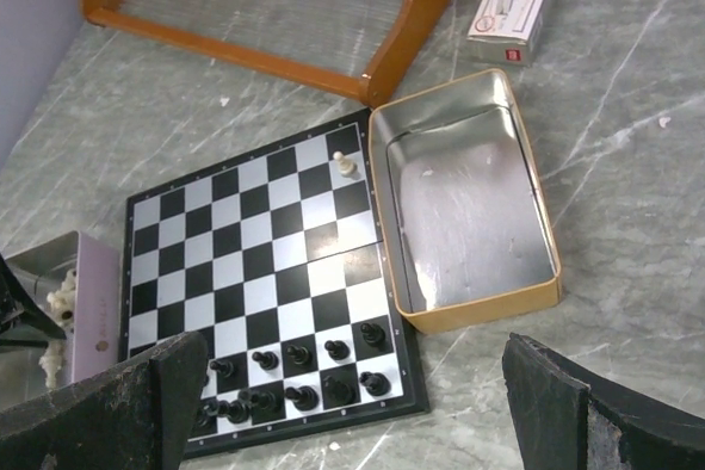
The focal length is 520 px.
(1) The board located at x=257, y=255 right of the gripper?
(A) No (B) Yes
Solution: (A) No
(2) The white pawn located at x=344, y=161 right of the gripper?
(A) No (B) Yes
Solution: (A) No
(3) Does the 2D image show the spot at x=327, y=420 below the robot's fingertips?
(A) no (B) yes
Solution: (B) yes
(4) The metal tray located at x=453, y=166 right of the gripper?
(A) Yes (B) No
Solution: (A) Yes
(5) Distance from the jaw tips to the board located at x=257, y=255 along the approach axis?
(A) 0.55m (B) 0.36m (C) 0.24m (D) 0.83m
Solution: (C) 0.24m
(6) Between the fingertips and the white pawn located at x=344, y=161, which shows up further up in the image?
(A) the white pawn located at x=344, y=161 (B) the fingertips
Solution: (A) the white pawn located at x=344, y=161
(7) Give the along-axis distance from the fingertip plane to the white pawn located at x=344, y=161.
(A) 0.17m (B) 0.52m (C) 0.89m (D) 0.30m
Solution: (D) 0.30m
